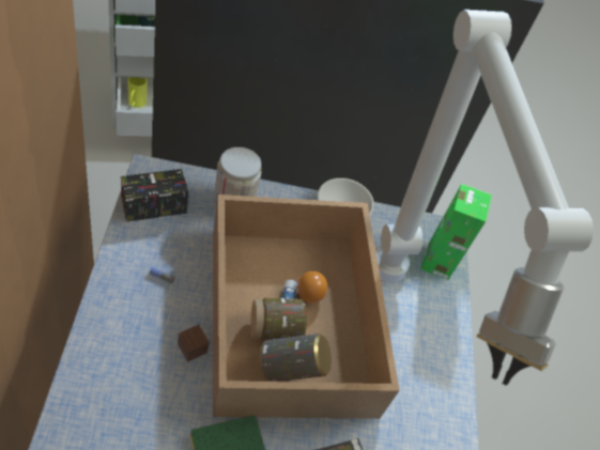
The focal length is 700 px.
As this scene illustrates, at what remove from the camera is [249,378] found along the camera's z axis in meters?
1.27

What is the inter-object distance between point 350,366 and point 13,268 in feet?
2.09

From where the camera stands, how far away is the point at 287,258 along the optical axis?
144.5 cm

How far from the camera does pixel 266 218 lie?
1416 mm

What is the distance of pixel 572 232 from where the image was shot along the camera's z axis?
3.048ft

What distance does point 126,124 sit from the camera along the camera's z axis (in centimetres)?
238.9

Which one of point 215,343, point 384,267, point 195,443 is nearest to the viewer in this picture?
point 195,443

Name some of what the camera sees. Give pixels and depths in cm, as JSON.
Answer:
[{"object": "can", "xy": [295, 358], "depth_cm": 120.6}, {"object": "sponge", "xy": [228, 446], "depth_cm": 116.5}, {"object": "box", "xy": [456, 231], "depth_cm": 137.7}, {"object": "jar", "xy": [237, 173], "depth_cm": 137.9}]

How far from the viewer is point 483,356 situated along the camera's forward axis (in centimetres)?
233.1

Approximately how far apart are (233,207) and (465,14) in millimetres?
570

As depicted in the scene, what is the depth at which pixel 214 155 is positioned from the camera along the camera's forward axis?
185.1 centimetres

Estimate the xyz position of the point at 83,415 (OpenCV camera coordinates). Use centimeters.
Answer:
(-36.4, 32.1, 117.5)

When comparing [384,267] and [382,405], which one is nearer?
[382,405]

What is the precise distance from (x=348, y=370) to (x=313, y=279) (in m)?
0.18

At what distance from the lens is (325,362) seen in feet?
4.01

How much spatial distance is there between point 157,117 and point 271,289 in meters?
0.62

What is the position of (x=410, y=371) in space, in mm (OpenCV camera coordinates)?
(207, 276, 1343)
